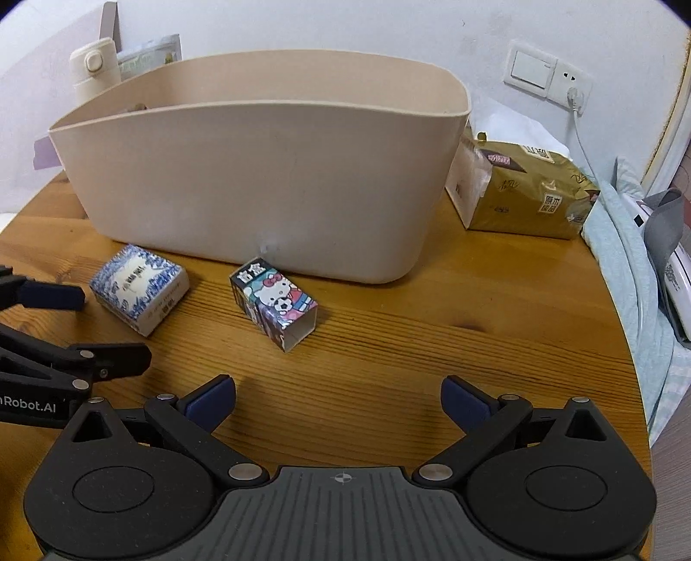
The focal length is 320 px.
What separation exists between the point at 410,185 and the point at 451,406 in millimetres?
98

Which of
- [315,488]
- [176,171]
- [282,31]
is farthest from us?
[282,31]

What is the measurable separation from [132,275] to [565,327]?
0.305m

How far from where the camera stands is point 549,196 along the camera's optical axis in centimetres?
21.9

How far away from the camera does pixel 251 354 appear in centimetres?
17.5

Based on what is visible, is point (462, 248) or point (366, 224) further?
point (462, 248)

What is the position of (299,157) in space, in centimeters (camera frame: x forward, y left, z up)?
(12.9, 1.8, 6.3)

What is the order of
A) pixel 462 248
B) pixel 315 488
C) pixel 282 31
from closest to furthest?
pixel 315 488 < pixel 462 248 < pixel 282 31

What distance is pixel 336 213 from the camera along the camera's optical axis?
155 millimetres

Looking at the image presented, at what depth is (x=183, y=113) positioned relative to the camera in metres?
0.113

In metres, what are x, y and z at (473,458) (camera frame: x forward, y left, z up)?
(0.062, -0.029, -0.034)

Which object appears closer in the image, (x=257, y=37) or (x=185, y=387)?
(x=185, y=387)

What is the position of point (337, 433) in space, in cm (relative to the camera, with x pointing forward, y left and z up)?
(15.0, 0.2, -6.4)

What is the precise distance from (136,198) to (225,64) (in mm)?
203

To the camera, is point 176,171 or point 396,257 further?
point 396,257

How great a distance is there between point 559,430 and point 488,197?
20.7 centimetres

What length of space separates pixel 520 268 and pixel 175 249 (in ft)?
0.868

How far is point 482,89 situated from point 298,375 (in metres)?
0.559

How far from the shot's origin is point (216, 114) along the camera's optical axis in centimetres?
11.3

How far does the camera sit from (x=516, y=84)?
1.332ft

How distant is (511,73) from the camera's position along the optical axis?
0.391 m

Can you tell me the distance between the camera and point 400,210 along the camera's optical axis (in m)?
0.150

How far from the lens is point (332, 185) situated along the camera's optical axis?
14.1 cm
